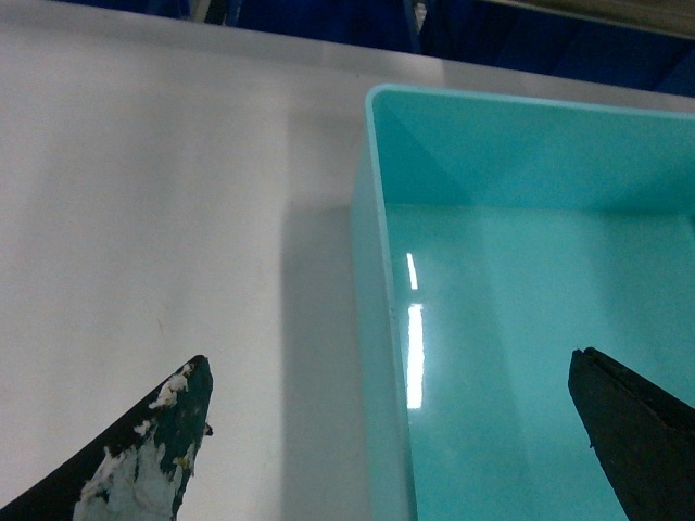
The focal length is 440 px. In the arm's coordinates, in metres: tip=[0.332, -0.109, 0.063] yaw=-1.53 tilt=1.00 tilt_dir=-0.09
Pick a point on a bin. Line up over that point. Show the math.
Bin: pixel (521, 327)
Going straight down, the gripper lands at: (324, 437)
Error right in the picture: about 0.126 m
Error up in the picture: about 0.066 m
Picture right, in the arm's axes = (cos(yaw), sin(yaw)) = (cos(-1.53), sin(-1.53)) = (0.041, -0.999)
Picture up, in the arm's axes = (-sin(yaw), cos(yaw)) = (0.999, 0.041)
Move = error right * picture right + error up * picture up = 0.126 * (0.041, -0.999) + 0.066 * (0.999, 0.041) = (0.071, -0.123) m
New position = tip + move = (0.332, -0.109) + (0.071, -0.123) = (0.403, -0.232) m
Length of the move = sqrt(0.071^2 + (-0.123)^2) = 0.142 m
Already lined up (within 0.02 m)? 0.142 >= 0.02, so no
